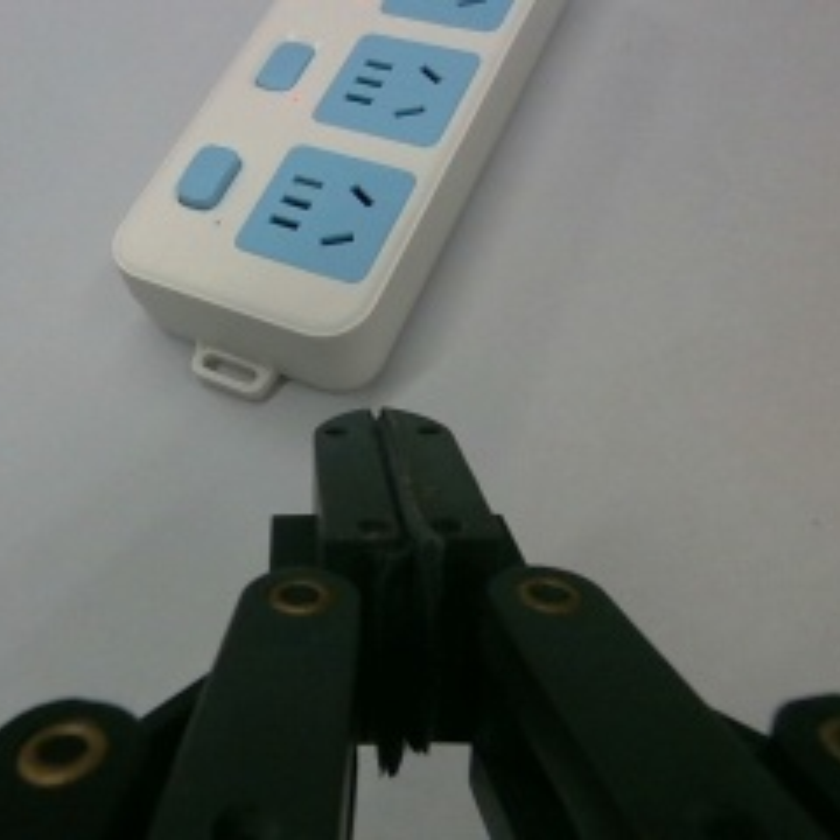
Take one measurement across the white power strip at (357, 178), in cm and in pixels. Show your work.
True size: about 7.3 cm
Edge pixels: (208, 102), (448, 225)
Size in pixels = sqrt((448 - 208)^2 + (225 - 102)^2) = 270 px
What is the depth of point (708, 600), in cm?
16.0
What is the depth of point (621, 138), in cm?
21.5
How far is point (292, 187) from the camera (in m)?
0.186
